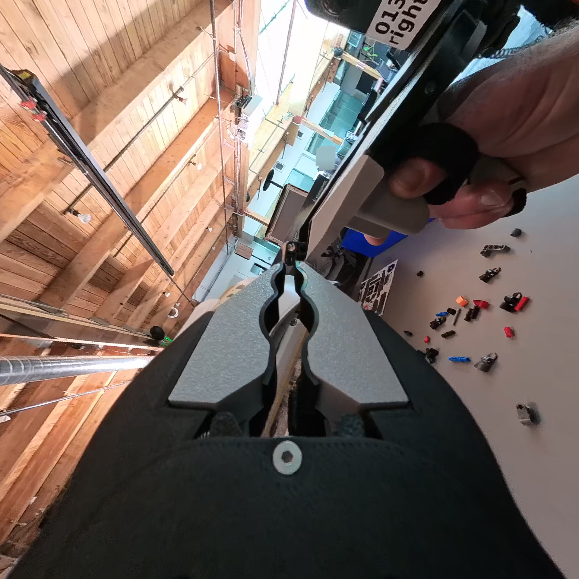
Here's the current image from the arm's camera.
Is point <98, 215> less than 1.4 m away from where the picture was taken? Nope
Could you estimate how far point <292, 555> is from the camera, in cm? Roughly 3.8 cm
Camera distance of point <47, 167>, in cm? Roughly 220.5 cm
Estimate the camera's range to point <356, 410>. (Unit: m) Roughly 0.062 m
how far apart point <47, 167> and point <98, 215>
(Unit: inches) Roughly 43.3 in
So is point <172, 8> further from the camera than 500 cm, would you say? Nope
